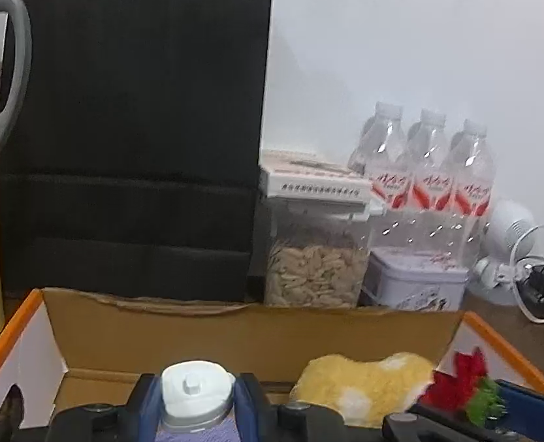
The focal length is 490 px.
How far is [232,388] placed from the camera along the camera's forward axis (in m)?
0.14

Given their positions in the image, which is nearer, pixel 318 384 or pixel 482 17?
pixel 318 384

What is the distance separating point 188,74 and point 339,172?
0.17 metres

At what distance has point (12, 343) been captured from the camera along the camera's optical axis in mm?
242

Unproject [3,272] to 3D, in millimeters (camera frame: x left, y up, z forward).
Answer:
(271, -49, 440)

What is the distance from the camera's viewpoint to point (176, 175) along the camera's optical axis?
450 mm

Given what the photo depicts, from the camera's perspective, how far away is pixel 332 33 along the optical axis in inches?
21.88

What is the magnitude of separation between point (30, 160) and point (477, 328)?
42.3 centimetres

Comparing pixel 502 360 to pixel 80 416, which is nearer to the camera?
pixel 80 416

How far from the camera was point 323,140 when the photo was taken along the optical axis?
587 mm

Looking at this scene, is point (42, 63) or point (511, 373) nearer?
point (511, 373)

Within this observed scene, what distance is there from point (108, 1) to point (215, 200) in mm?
219

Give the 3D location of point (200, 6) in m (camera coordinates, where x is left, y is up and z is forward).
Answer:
(0.060, 0.199, 0.417)

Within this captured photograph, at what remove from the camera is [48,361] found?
296 millimetres

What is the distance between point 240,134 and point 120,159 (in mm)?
114

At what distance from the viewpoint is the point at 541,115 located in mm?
632

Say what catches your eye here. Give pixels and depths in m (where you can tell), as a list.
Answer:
- black paper bag (136, 130): 0.437 m
- small white-capped bottle (194, 401): 0.134 m
- tin (417, 279): 0.497 m
- flower (460, 385)
- yellow-and-white plush toy (366, 385): 0.284 m
- open cardboard box (255, 332): 0.341 m

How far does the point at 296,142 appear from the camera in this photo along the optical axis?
0.58 meters
